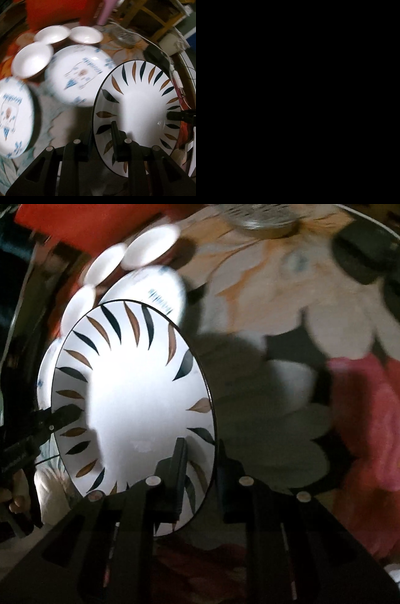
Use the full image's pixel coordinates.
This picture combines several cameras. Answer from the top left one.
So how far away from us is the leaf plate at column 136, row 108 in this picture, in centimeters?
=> 14.6 cm.
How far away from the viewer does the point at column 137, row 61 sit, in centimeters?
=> 13.6 cm.
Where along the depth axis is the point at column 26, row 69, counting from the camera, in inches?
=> 7.3 in.
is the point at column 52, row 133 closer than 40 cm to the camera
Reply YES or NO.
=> YES.
